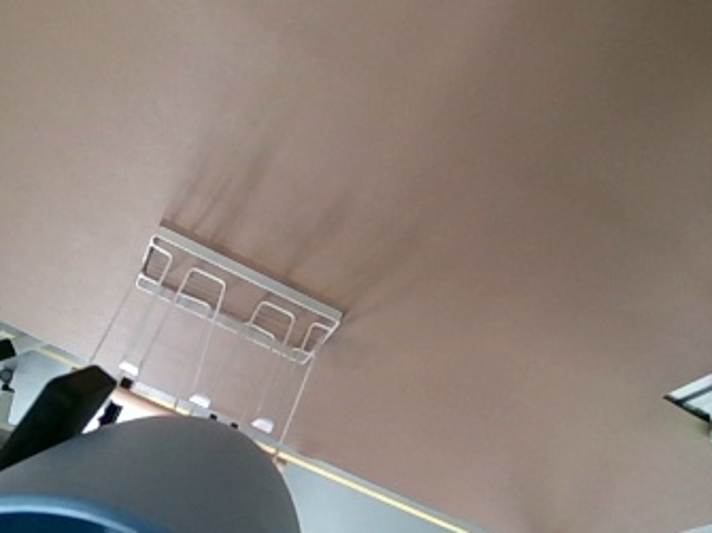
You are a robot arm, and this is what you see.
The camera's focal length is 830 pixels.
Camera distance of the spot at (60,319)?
118.6 cm
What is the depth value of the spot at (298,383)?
107.9 cm
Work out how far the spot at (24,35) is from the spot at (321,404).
62.8 cm
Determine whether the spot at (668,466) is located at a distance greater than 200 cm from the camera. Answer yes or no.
No
